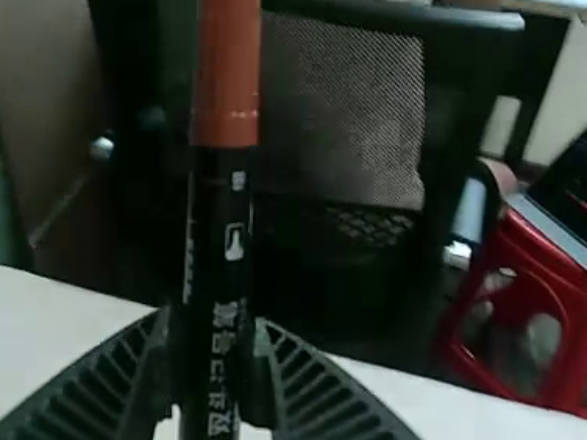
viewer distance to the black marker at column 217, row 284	13.5 centimetres
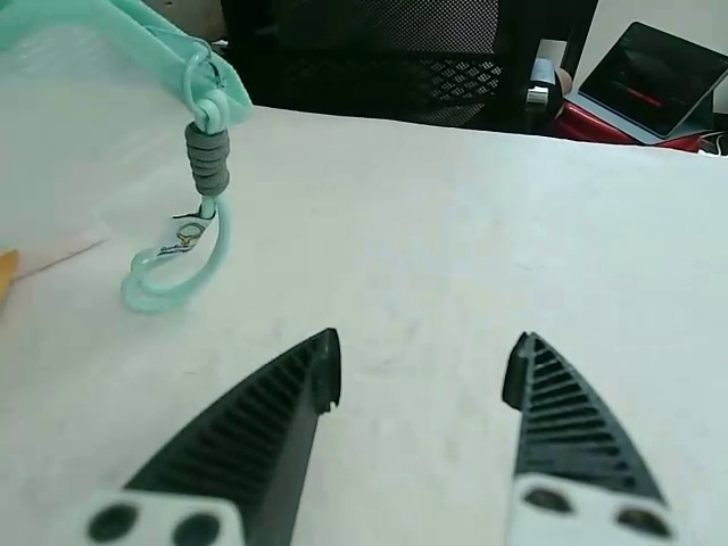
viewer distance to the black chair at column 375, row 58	64.2 centimetres
